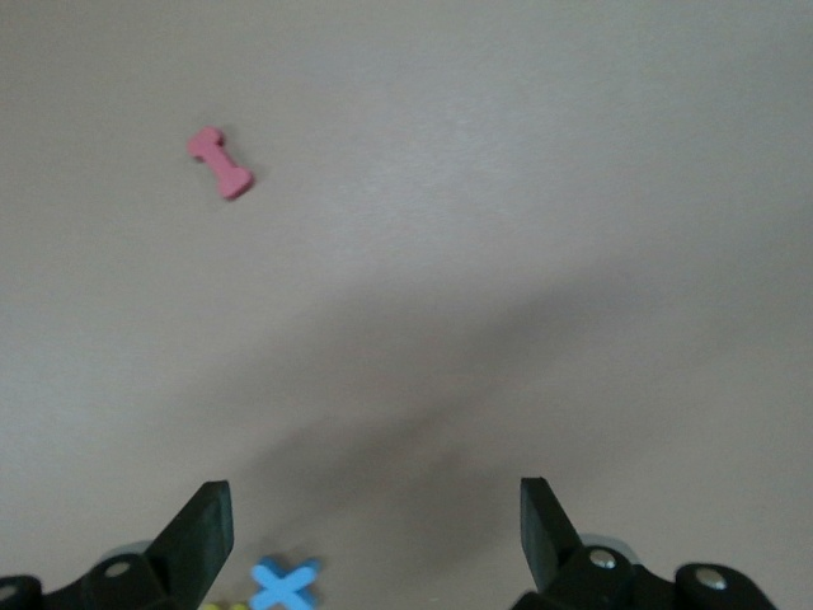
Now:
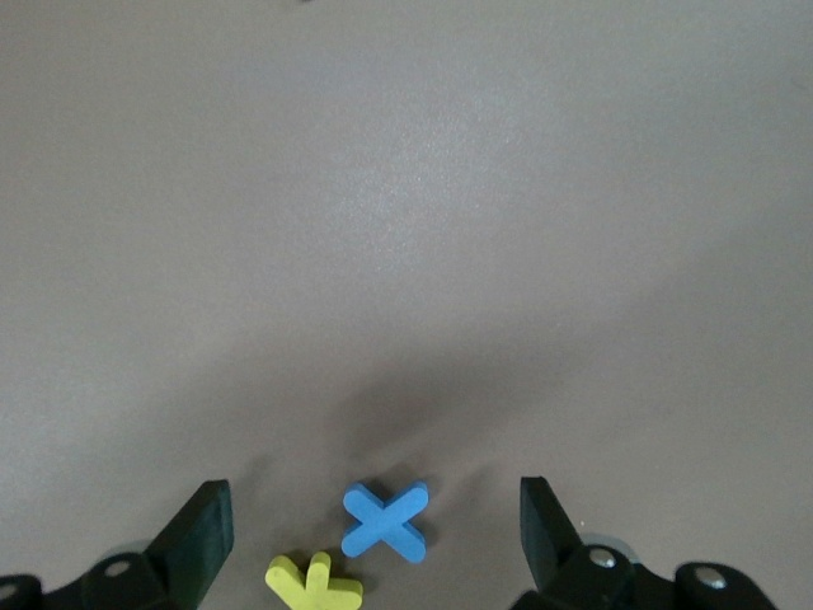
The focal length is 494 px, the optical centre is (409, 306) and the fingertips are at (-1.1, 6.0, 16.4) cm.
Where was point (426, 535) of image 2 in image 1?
[316, 598]
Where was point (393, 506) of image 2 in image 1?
[289, 578]
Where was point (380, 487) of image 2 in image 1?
[284, 560]
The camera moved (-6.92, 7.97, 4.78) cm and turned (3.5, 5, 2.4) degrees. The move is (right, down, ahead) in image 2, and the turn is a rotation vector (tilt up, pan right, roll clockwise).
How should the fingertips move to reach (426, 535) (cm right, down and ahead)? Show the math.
In image 1: (316, 598)
Lens distortion: small
Corrected for the turn = (316, 598) rotated by (-3.5, -5, -2.4) degrees = (280, 652)
Shift in x = 280 - 426 = -146 px
Pixels from centre = 280 - 409 = -129 px
Depth = (focal length · move right - pixels from centre · move ahead) / shift = (494 · (-6.92) - (-129) · 4.78) / (-146) = (-3418.48 - (-616.62)) / (-146) = -2801.86 / (-146) = 19.2 cm
Right of the camera = (x - centre x) · depth / focal length = (426 - 409) · 19.2 / 494 = 0.7 cm
Down from the camera = (y - centre y) · depth / focal length = (535 - 306) · 19.2 / 494 = 8.9 cm
Offset = (right, down, depth) - fingertips = (0.7, 8.9, 19.2) - (-1.1, 6.0, 16.4) = (1.8, 2.9, 2.8) cm
Between the fingers? no
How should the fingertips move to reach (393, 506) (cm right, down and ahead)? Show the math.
In image 1: (289, 578)
Lens distortion: small
Corrected for the turn = (289, 578) rotated by (-3.5, -5, -2.4) degrees = (250, 632)
Shift in x = 250 - 393 = -143 px
Pixels from centre = 250 - 409 = -159 px
Depth = (focal length · move right - pixels from centre · move ahead) / shift = (494 · (-6.92) - (-159) · 4.78) / (-143) = (-3418.48 - (-760.02)) / (-143) = -2658.46 / (-143) = 18.6 cm
Right of the camera = (x - centre x) · depth / focal length = (393 - 409) · 18.6 / 494 = -0.6 cm
Down from the camera = (y - centre y) · depth / focal length = (506 - 306) · 18.6 / 494 = 7.5 cm
Offset = (right, down, depth) - fingertips = (-0.6, 7.5, 18.6) - (-1.1, 6.0, 16.4) = (0.5, 1.5, 2.2) cm
Between the fingers? no
